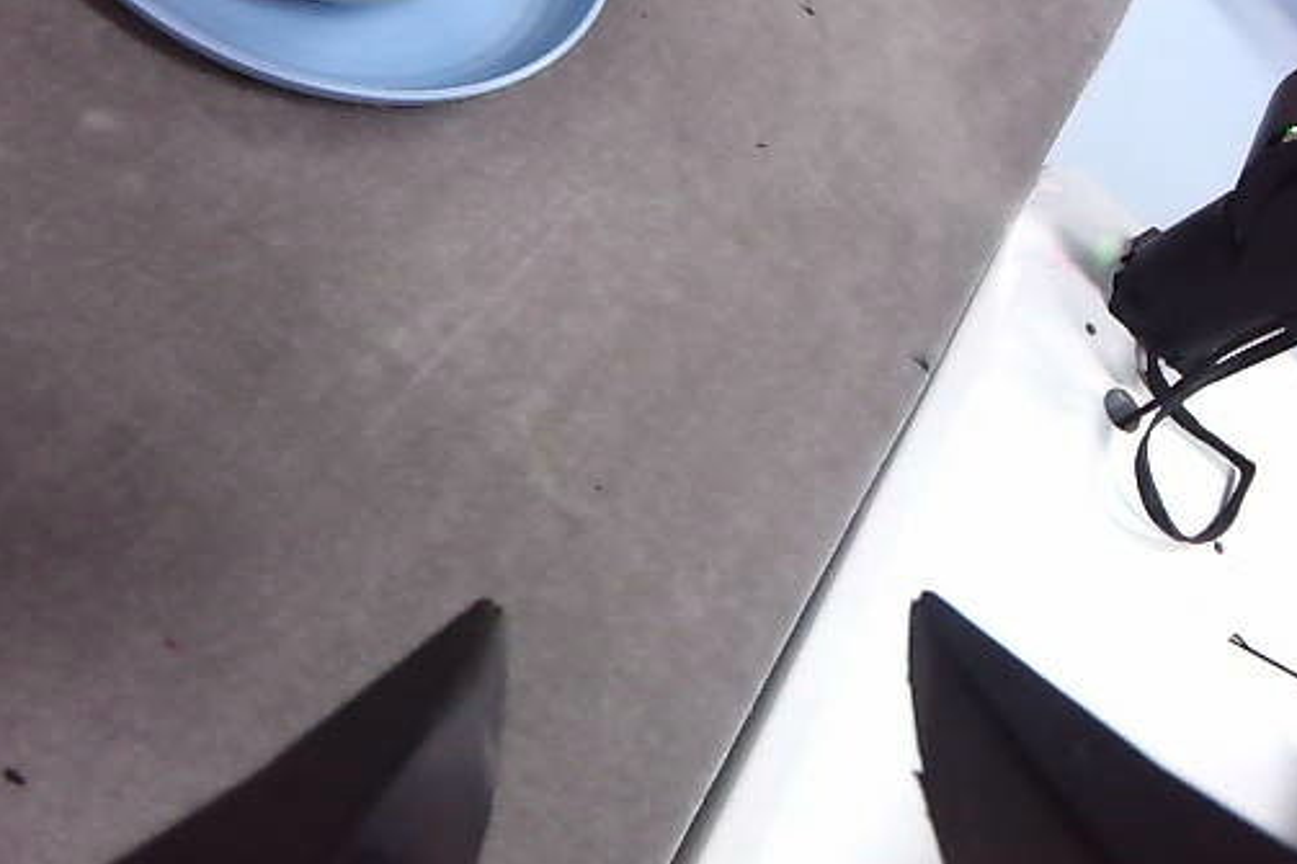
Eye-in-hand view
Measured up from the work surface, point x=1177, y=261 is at 4 cm.
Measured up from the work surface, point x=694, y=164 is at 0 cm.
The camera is 33 cm above the work surface.
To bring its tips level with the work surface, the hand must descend 22 cm.
